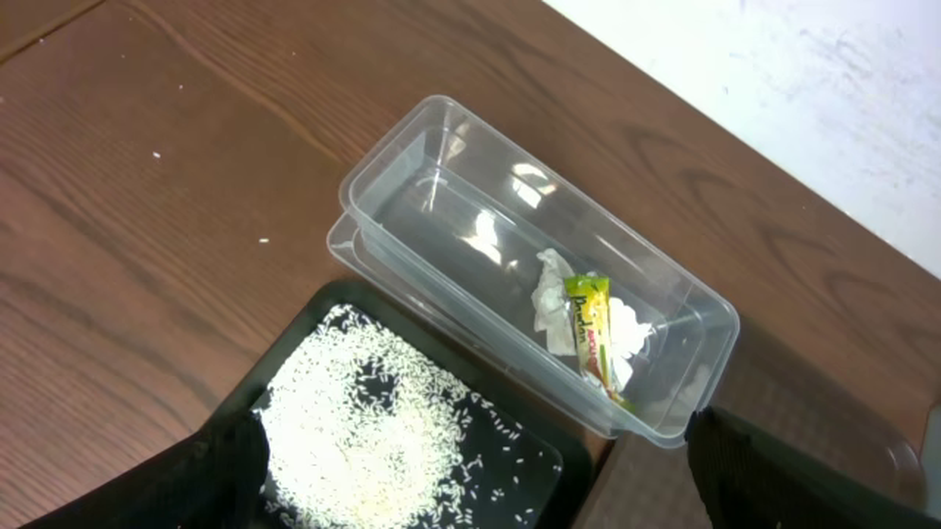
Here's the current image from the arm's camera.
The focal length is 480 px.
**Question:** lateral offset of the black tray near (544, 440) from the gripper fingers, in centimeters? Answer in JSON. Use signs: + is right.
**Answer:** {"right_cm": 6.3}

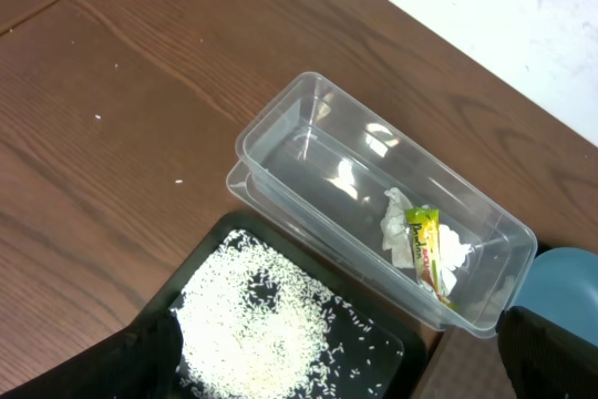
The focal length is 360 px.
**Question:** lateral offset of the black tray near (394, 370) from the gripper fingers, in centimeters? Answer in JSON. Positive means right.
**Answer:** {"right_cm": 6.6}

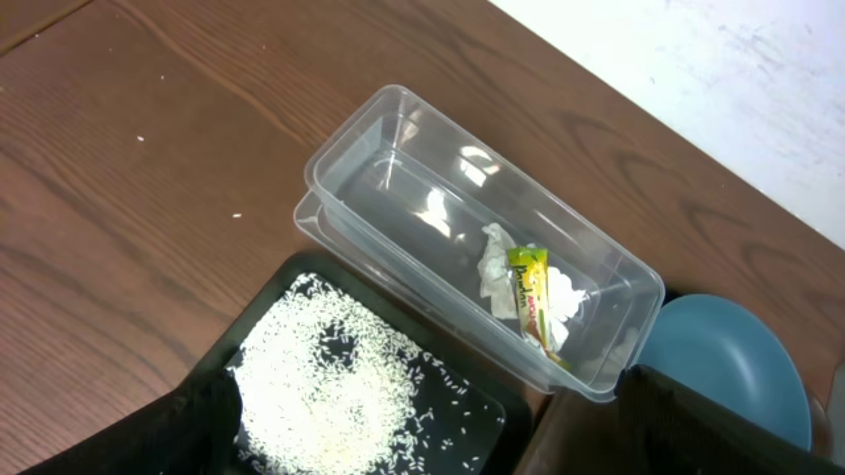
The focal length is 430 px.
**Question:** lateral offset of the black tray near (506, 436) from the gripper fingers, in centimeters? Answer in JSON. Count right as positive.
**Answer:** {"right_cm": 7.8}

